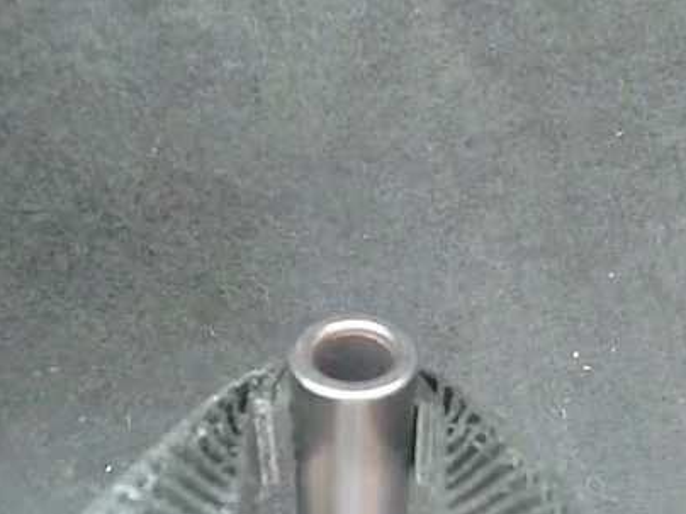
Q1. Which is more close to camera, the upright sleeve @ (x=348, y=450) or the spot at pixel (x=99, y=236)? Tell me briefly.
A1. The upright sleeve @ (x=348, y=450), it seems.

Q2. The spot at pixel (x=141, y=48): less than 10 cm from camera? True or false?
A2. false

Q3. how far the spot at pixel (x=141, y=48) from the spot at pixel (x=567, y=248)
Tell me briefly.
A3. ~10 cm

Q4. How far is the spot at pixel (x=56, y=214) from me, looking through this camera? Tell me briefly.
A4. It's 18 cm away.

